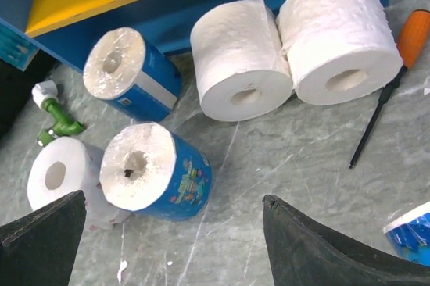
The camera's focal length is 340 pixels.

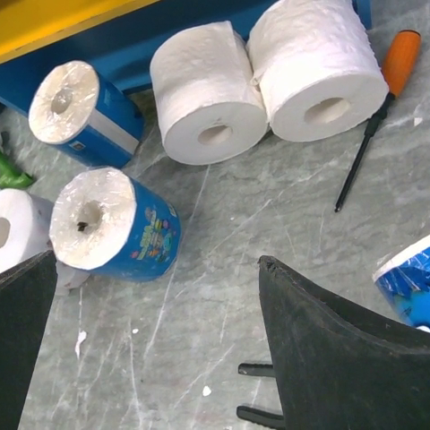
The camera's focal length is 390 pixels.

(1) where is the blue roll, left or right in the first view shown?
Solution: left
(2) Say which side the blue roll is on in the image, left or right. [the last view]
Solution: left
